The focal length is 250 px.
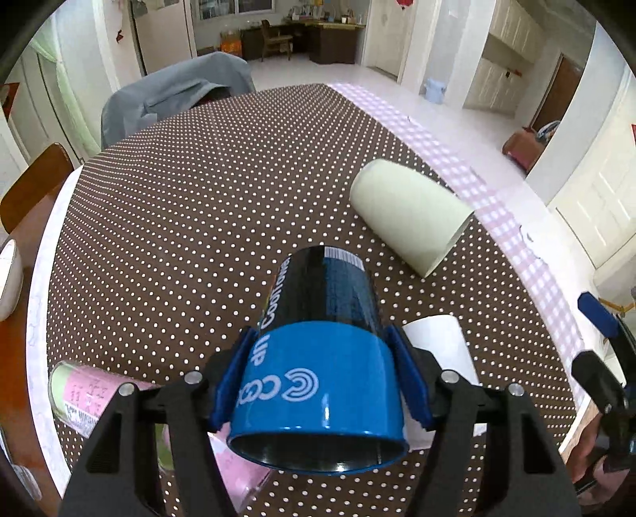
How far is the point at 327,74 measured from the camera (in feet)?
7.793

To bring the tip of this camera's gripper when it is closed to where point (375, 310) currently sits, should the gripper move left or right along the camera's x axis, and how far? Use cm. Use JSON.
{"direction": "right", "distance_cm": 2.6}

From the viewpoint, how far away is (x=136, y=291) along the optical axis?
19.6cm

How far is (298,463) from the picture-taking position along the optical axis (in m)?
0.083

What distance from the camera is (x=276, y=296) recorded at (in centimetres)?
11.3

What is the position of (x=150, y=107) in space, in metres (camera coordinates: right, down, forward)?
(-0.480, -0.454, 0.457)

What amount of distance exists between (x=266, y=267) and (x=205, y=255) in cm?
6.4

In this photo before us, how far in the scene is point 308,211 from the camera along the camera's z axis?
252mm

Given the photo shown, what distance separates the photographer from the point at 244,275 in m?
0.212

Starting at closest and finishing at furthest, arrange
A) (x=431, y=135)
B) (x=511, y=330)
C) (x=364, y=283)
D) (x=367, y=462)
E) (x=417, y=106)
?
1. (x=367, y=462)
2. (x=364, y=283)
3. (x=511, y=330)
4. (x=431, y=135)
5. (x=417, y=106)

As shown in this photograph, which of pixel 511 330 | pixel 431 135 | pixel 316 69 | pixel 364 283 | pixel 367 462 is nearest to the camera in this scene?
pixel 367 462

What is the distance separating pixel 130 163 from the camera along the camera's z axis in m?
0.303

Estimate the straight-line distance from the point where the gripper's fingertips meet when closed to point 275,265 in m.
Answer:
0.103

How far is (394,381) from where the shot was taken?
0.082 meters

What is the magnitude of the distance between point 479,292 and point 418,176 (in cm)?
13.7

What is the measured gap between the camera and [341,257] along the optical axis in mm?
128

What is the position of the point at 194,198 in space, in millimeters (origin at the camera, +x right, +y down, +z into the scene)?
(-150, -83, 258)

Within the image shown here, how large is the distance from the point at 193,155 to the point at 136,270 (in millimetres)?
195

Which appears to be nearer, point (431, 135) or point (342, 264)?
point (342, 264)

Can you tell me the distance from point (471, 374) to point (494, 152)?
2.692m

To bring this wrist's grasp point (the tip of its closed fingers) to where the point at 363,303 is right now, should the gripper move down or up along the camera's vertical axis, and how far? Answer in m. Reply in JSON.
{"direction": "up", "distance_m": 0.019}

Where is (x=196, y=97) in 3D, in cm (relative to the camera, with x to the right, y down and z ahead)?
(-34.4, -47.5, 49.9)

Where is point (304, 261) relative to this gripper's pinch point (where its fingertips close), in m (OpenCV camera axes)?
(-0.007, -0.038, -0.005)

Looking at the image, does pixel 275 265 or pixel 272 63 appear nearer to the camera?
pixel 275 265

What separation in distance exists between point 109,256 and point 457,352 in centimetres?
35.8

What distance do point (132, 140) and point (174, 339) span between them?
450 millimetres

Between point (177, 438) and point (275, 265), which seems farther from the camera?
point (275, 265)
